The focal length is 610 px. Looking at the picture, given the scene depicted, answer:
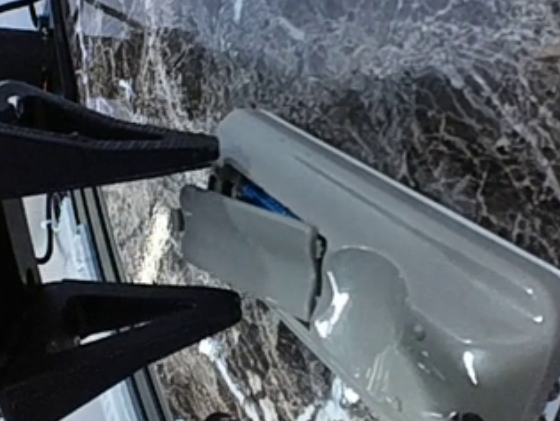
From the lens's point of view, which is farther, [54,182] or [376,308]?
[54,182]

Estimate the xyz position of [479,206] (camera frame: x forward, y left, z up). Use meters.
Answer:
(0.124, -0.042, 0.000)

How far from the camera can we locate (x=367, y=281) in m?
0.122

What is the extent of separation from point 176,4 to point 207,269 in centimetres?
15.4

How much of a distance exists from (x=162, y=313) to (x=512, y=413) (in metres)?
0.121

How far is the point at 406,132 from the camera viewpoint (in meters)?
0.143

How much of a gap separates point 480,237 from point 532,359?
3.0 cm

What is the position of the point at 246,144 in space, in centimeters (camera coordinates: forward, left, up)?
(17.0, 0.9, 1.8)

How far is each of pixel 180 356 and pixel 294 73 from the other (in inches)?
6.09

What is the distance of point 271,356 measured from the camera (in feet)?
0.670

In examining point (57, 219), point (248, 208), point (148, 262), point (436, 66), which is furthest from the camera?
point (57, 219)

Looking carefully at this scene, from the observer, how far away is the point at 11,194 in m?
0.142

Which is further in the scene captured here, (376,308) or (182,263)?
(182,263)

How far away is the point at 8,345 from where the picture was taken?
0.170 m

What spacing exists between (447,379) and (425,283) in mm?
18

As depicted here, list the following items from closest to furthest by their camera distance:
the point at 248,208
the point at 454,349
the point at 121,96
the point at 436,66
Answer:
the point at 454,349 < the point at 436,66 < the point at 248,208 < the point at 121,96

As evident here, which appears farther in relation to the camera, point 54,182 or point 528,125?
point 54,182

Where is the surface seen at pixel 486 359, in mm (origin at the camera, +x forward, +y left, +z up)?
(97, -34, -26)

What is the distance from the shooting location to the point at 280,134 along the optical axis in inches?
6.50

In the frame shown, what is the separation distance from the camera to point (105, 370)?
0.166 metres

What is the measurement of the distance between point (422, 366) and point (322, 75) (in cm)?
9.4

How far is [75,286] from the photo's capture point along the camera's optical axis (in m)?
0.203

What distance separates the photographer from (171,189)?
27.9 cm
